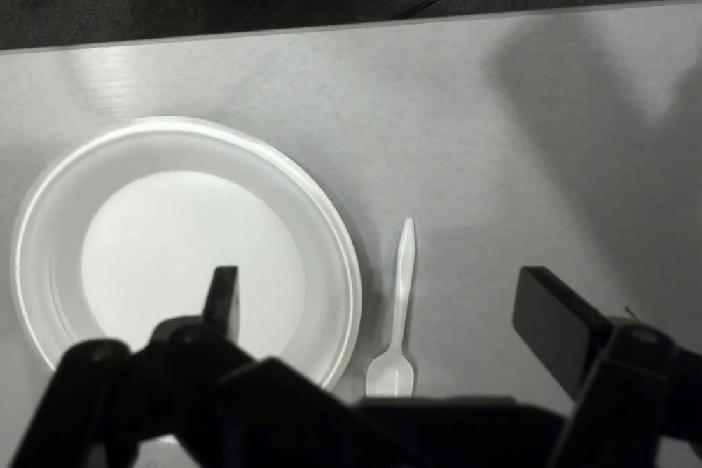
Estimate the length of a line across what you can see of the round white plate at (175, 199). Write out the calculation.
Actual size ≈ 21.7 cm
Edges: (14, 235), (356, 259)
Apparent size = sqrt((356 - 14)^2 + (259 - 235)^2) = 343 px
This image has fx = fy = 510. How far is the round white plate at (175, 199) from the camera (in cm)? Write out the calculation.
Depth = focal length * actual size / apparent size = 510 * 21.7 / 343 = 32.3 cm
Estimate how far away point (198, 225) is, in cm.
33.0
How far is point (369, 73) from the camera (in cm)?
29.5
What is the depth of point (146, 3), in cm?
105.3
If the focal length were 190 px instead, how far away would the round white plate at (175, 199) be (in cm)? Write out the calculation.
Depth = focal length * actual size / apparent size = 190 * 21.7 / 343 = 12.0 cm
